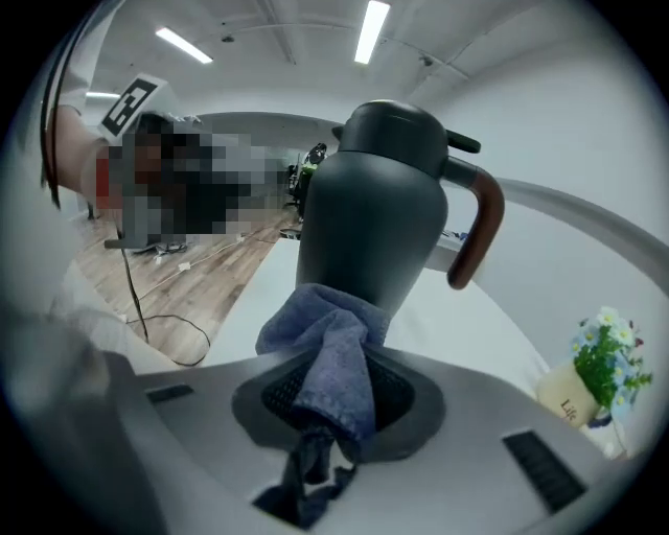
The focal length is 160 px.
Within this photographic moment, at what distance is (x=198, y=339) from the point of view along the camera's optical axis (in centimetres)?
75.6

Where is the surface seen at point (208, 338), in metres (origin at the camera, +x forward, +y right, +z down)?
(0.790, -0.830, 0.463)

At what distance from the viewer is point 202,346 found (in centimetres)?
73.4

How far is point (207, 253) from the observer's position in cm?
151.3

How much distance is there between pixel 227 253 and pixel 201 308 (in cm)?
85.7

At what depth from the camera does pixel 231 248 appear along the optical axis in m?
1.71

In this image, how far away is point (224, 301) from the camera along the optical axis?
3.449 ft

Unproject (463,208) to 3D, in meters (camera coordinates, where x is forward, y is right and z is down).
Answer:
(1.575, 1.534, -0.704)

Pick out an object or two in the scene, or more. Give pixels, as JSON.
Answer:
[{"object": "blue cloth", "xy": [332, 345]}, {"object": "dark kettle", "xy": [382, 210]}]

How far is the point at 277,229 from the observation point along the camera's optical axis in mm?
2481

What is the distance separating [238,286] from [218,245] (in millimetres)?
936

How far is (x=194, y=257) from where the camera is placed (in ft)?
4.55

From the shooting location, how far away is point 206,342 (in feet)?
2.51
